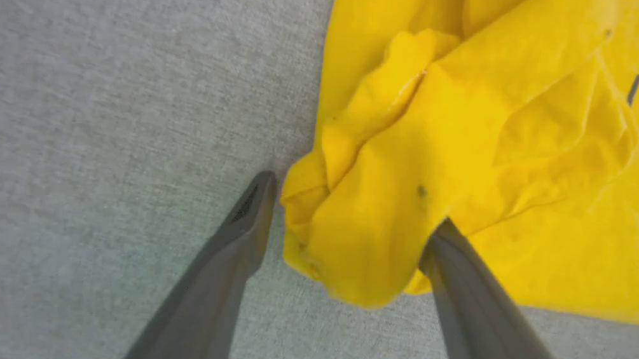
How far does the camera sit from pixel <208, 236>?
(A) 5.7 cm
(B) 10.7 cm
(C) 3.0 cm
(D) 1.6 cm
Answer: (B) 10.7 cm
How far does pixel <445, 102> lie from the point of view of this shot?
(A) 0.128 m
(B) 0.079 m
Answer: (B) 0.079 m
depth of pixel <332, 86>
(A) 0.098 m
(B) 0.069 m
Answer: (A) 0.098 m
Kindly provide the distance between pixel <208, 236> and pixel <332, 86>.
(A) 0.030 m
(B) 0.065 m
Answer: (B) 0.065 m
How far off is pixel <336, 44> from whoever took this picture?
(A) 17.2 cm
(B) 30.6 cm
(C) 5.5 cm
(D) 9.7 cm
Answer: (D) 9.7 cm
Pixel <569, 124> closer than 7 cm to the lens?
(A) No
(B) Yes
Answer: (A) No
